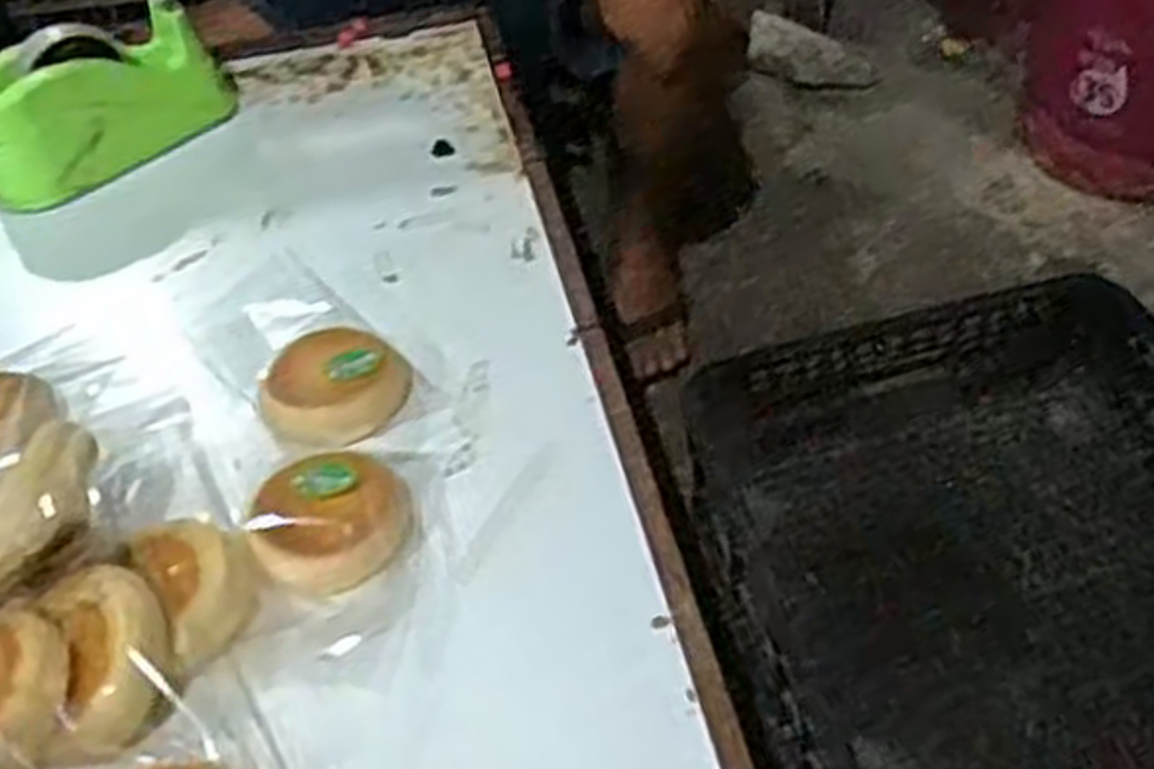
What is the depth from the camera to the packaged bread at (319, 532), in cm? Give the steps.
Opposite edges: (245, 526), (414, 526)
Physical size across the line of sight: about 10.0 cm
Size in pixels = 414 - 245 = 169 px
Focal length: about 1290 px
Depth = focal length * physical size / size in pixels = 1290 * 10.0 / 169 = 76.3 cm
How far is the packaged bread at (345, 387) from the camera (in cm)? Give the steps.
Opposite edges: (258, 386), (413, 386)
Physical size across the line of sight: about 10.3 cm
Size in pixels = 413 - 258 = 155 px
Depth = focal length * physical size / size in pixels = 1290 * 10.3 / 155 = 85.7 cm
